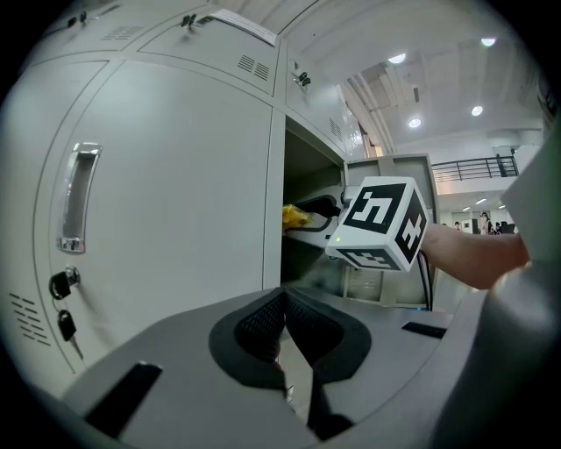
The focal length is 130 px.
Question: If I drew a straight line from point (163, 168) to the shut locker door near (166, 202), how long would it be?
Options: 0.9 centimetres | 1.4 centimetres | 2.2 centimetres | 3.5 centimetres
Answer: 3.5 centimetres

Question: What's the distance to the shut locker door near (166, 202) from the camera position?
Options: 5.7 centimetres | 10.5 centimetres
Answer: 10.5 centimetres

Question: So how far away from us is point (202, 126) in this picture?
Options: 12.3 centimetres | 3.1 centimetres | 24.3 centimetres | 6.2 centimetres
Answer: 12.3 centimetres

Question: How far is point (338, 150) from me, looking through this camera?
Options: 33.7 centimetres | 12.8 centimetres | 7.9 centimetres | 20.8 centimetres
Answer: 33.7 centimetres

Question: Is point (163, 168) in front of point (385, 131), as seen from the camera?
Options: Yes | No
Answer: Yes

